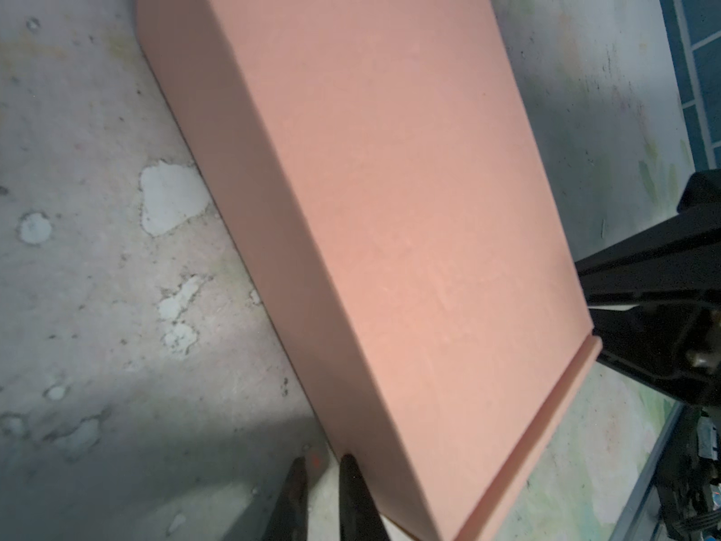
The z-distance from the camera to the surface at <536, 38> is 24cm.
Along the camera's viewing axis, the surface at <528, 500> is 17cm out.
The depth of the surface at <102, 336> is 7cm.
